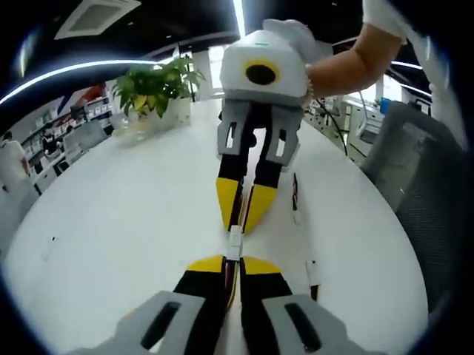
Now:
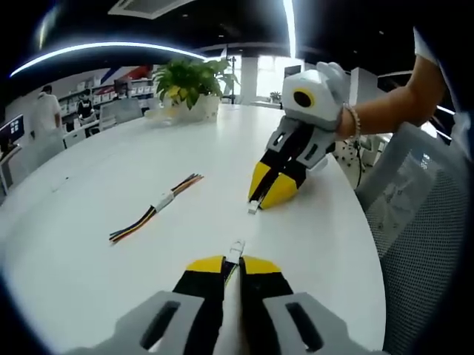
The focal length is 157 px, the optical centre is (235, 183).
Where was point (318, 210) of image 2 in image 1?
[345, 197]
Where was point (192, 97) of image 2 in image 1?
[162, 104]
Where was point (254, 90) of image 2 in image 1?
[210, 83]
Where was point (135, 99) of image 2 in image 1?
[96, 121]
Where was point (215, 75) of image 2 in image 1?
[181, 75]
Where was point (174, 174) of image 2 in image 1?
[184, 199]
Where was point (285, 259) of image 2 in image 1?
[346, 253]
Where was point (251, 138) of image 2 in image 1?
hidden
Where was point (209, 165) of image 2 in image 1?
hidden
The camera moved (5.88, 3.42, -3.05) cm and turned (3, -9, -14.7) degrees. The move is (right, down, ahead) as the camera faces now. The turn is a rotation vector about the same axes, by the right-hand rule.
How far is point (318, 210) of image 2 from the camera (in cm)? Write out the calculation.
In image 1: (345, 197)
Lens distortion: too large to triangulate
Estimated depth ~ 18.1 cm
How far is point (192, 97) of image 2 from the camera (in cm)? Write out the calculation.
In image 1: (162, 104)
Lens distortion: too large to triangulate
Estimated depth ~ 54.5 cm
